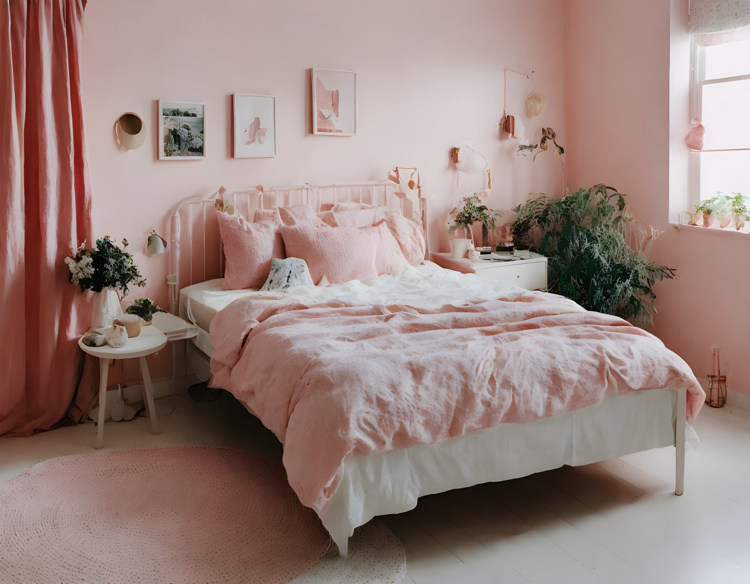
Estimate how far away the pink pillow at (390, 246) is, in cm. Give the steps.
Opposite edges: (373, 226), (400, 274)
Physical span ≈ 31.4 cm
Span in the image = √((400 − 373)² + (274 − 226)²) = 55 px
Focal length ≈ 680 px
Depth = focal length × physical span ÷ span in the image = 680 × 31.4 ÷ 55 = 388.2 cm
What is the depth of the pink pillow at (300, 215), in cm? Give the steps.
Opposite edges: (283, 223), (327, 224)
Physical span ≈ 24.7 cm
Span in the image = √((327 − 283)² + (224 − 223)²) = 44 px
Depth = focal length × physical span ÷ span in the image = 680 × 24.7 ÷ 44 = 381.7 cm
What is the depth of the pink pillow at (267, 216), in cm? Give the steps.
Opposite edges: (253, 220), (282, 222)
Physical span ≈ 16.2 cm
Span in the image = √((282 − 253)² + (222 − 220)²) = 29 px
Depth = focal length × physical span ÷ span in the image = 680 × 16.2 ÷ 29 = 379.9 cm
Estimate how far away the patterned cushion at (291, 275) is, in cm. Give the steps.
Opposite edges: (261, 288), (314, 286)
Physical span ≈ 27.3 cm
Span in the image = √((314 − 261)² + (288 − 286)²) = 53 px
Depth = focal length × physical span ÷ span in the image = 680 × 27.3 ÷ 53 = 350.3 cm
